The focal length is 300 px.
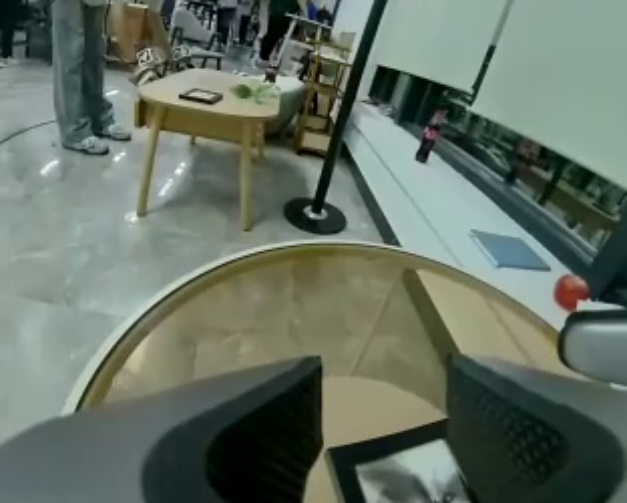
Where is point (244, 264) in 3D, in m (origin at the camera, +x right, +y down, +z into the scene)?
(-0.087, 0.017, 0.389)

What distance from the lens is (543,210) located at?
37.19 inches

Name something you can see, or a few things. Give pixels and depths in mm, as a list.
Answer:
- wooden table (212, 111): 886 mm
- coat stand (364, 61): 1006 mm

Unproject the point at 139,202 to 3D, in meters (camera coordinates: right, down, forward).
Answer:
(-0.661, -0.169, 1.115)

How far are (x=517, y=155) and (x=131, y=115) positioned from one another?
7.968 feet

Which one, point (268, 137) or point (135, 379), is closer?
point (135, 379)

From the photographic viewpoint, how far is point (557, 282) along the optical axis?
1.800 feet

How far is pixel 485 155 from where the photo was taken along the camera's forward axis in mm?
1332

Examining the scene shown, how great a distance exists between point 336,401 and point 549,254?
759 mm

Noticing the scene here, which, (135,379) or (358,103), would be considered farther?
(358,103)

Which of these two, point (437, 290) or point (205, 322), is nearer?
point (205, 322)

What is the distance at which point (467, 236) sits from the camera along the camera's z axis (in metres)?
0.75

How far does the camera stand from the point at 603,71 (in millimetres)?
479

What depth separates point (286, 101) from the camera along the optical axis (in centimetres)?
200.5

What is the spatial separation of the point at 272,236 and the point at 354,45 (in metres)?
2.35

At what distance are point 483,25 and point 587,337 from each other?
1.49m

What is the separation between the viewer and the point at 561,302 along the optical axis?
53.6cm

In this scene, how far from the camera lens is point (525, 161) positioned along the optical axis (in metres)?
1.05
